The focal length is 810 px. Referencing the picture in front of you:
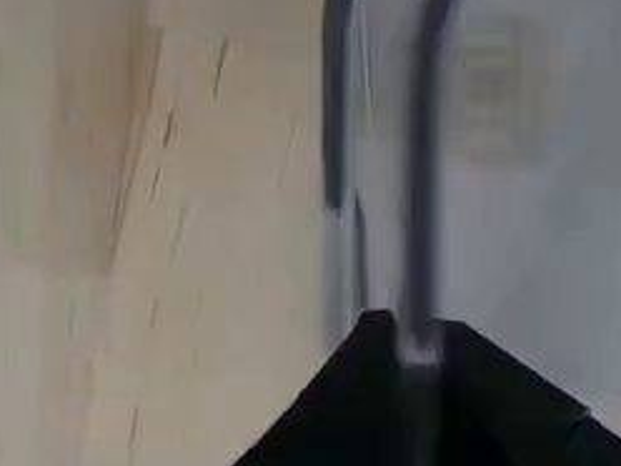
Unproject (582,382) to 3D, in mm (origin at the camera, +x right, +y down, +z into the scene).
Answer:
(86, 47, 255)

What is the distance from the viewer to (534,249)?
0.779ft

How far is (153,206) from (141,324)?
0.039 metres

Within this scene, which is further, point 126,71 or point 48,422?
point 48,422

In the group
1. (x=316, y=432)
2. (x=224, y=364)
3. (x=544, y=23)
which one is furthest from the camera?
(x=224, y=364)

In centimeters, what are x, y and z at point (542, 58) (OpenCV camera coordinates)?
(6.3, -4.7, 21.7)

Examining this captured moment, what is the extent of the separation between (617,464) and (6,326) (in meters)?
0.215

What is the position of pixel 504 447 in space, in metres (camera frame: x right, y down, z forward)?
(0.017, 0.019, 0.071)

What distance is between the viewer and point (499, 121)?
22.3 cm

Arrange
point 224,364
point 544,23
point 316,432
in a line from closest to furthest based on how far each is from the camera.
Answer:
point 316,432, point 544,23, point 224,364

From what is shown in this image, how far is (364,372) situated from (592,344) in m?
0.186

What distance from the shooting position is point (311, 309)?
24.5 cm

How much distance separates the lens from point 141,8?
0.694 ft

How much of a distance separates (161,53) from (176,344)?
88mm

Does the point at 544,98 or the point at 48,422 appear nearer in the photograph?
the point at 544,98

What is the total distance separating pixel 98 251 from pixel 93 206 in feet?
0.046

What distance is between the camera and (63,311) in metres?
0.245

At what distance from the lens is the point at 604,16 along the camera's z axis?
213 millimetres

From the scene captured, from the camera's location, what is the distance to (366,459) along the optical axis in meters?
0.067

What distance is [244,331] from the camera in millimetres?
248

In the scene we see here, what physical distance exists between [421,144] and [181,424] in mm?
118

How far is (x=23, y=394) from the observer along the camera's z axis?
0.257 metres
